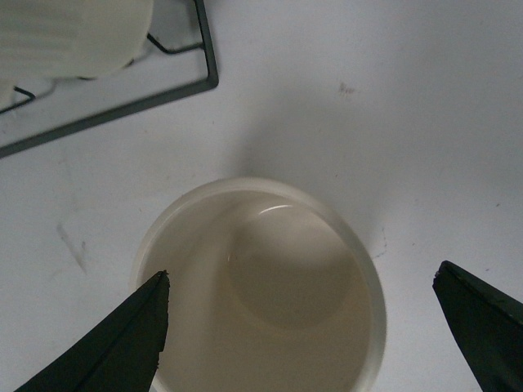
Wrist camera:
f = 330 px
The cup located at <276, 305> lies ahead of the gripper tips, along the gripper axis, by six centimetres.
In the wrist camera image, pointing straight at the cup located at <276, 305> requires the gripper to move down.
